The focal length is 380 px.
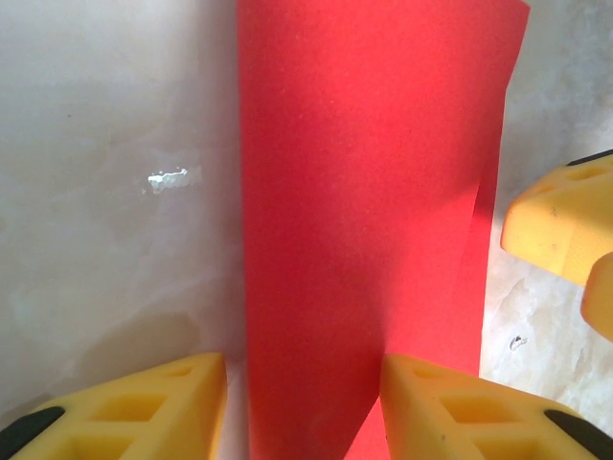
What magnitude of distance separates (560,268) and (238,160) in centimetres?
9.5

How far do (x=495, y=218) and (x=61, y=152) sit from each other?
0.467 feet

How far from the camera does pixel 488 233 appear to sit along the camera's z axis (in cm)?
14.3

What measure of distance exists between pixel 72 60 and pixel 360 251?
0.252ft

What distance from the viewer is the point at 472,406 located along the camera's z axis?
0.071 m

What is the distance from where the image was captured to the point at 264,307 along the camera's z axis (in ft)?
0.300

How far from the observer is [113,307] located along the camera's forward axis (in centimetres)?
7.9

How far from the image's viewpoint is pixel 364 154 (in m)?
0.099

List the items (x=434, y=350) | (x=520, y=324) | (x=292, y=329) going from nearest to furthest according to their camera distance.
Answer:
(x=292, y=329)
(x=434, y=350)
(x=520, y=324)

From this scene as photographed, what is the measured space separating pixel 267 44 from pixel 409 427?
0.271 feet

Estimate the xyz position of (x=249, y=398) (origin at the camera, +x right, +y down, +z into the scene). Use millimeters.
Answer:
(-13, 43, 98)

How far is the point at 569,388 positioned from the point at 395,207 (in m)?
0.186

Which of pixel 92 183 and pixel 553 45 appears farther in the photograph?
pixel 553 45

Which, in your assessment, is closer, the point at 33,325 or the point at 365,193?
the point at 33,325

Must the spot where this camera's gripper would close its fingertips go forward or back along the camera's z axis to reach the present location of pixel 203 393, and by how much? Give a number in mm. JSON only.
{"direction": "back", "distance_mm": 19}

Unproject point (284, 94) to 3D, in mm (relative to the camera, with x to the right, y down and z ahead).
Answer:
(-3, -31, 84)

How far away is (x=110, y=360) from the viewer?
8.1 centimetres

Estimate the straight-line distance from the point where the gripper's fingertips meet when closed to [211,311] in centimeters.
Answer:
2.7

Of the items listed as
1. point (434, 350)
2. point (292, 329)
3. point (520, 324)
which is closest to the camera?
point (292, 329)

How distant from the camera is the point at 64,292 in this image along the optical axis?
0.074m

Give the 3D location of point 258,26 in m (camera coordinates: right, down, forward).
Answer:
(-0.009, -0.044, 0.079)

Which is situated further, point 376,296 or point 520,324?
point 520,324

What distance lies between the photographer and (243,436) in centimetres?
10.2

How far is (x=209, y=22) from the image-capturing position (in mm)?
79

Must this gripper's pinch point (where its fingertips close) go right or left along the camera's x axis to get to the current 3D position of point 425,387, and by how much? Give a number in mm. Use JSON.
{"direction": "right", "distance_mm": 23}

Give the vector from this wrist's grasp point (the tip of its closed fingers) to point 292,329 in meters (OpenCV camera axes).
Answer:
(-0.003, -0.010, 0.001)

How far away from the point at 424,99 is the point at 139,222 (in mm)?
85
